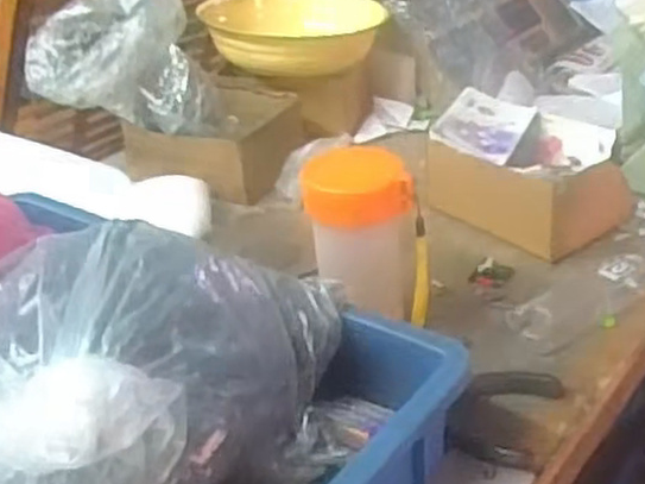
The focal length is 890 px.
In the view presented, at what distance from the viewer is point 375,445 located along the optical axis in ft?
1.47

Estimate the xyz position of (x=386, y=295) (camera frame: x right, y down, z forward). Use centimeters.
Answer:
(4.6, 3.8, 63.7)

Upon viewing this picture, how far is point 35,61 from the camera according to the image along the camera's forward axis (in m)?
0.84

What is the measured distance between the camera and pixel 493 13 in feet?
3.47

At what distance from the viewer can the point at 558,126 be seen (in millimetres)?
802

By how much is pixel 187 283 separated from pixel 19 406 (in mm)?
110

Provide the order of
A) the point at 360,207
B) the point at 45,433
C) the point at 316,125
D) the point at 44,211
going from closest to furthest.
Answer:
the point at 45,433 < the point at 360,207 < the point at 44,211 < the point at 316,125

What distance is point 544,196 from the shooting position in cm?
69.3

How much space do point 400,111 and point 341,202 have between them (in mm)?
405

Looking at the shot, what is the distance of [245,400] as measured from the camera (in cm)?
43.4

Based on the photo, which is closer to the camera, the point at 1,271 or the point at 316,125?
the point at 1,271

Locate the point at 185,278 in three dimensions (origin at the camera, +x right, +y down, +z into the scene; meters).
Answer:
(-0.071, 0.019, 0.469)

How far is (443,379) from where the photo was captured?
18.98 inches

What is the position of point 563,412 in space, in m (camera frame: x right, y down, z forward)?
(0.155, 0.109, 0.565)

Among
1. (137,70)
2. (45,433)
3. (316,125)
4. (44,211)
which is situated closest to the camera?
(45,433)

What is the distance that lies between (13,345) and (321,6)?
67.5 centimetres

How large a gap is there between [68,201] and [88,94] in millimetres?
118

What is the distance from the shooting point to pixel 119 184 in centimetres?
79.6

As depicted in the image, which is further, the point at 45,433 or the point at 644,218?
the point at 644,218

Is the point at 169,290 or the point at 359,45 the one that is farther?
the point at 359,45

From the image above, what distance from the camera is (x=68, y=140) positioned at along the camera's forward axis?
127.8 cm

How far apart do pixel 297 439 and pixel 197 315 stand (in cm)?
8.5

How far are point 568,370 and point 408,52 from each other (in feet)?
1.65
